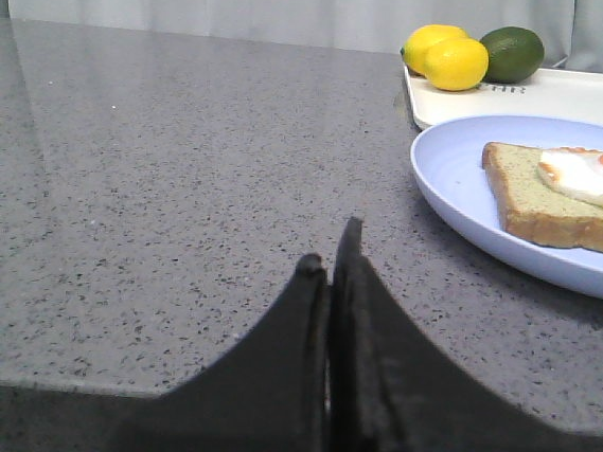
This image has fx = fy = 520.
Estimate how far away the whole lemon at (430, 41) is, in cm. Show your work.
Actual size ≈ 6.8 cm
Endpoints: (406, 62), (451, 25)
Size in the image = √((451 - 406)² + (62 - 25)²) = 58 px
Depth = focal length × actual size / size in the image = 520 × 6.8 / 58 = 61.0 cm
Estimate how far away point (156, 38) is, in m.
0.727
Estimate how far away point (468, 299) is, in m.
0.248
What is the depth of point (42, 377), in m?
0.189
